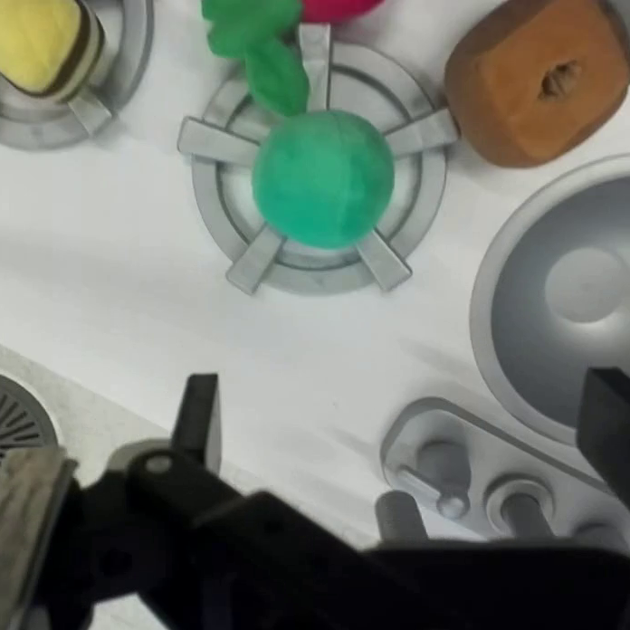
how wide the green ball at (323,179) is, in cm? around 6.7 centimetres
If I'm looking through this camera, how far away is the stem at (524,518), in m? around 0.371 metres
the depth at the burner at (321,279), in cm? around 37.4 centimetres
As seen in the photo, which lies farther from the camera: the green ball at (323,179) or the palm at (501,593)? the green ball
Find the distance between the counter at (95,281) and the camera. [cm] around 39.9 centimetres
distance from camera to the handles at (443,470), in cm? around 36.4 centimetres
